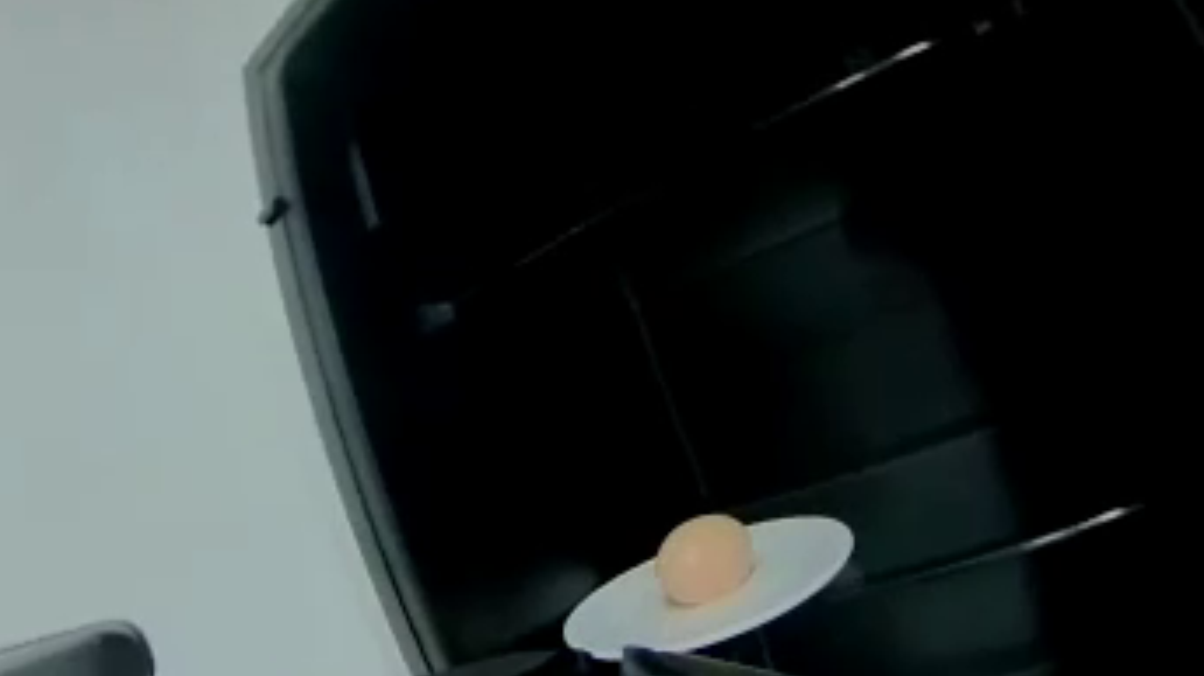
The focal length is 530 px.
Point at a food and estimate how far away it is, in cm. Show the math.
Pixel: (701, 558)
Opposite edges: (658, 578), (750, 543)
Size in pixels = sqrt((750 - 658)**2 + (578 - 543)**2) = 98 px
Actual size ~ 4.9 cm
Distance from the camera = focal length * actual size / size in pixels = 530 * 4.9 / 98 = 26.5 cm
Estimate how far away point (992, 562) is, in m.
0.35
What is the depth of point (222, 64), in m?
0.75
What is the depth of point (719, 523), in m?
0.26
